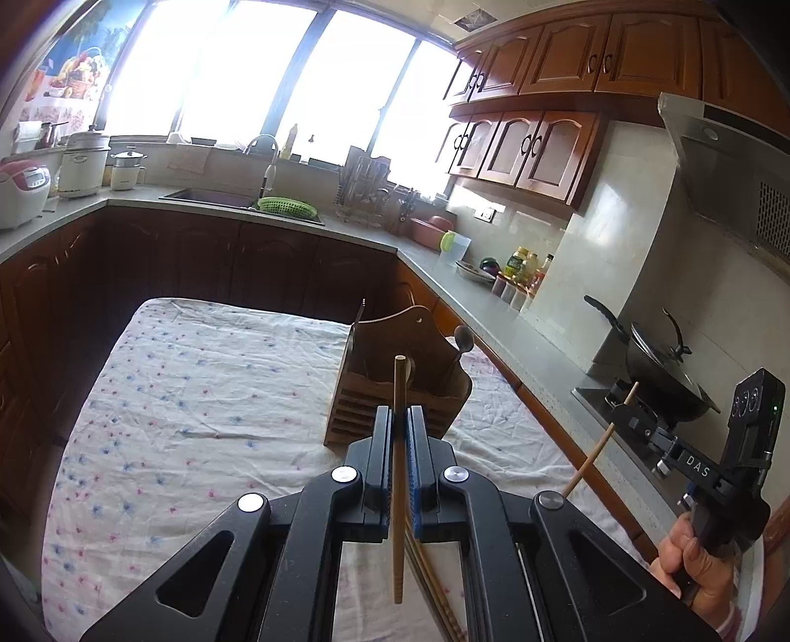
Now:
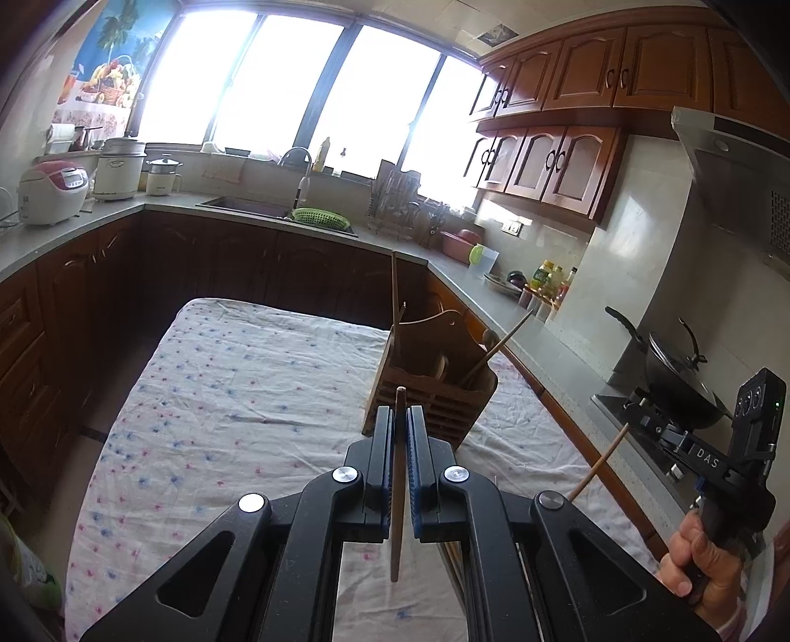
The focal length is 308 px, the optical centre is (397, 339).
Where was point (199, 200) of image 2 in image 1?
[163, 192]
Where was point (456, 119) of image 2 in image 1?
[429, 103]
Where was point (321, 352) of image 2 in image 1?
[280, 353]
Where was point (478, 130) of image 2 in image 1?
[451, 115]
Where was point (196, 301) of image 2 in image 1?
[151, 302]
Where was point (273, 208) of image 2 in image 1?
[239, 199]
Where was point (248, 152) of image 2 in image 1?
[214, 141]
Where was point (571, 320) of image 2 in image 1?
[547, 308]
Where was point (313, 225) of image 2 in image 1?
[278, 214]
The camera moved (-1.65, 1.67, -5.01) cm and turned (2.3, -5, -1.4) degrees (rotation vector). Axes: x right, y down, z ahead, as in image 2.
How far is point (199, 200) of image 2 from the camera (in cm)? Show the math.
Same point in image 1: (163, 192)
Lens distortion: too large to triangulate
Depth ≈ 131.4 cm
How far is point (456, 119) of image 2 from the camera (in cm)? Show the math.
Same point in image 1: (429, 103)
Lens distortion: too large to triangulate
Depth ≈ 184.0 cm
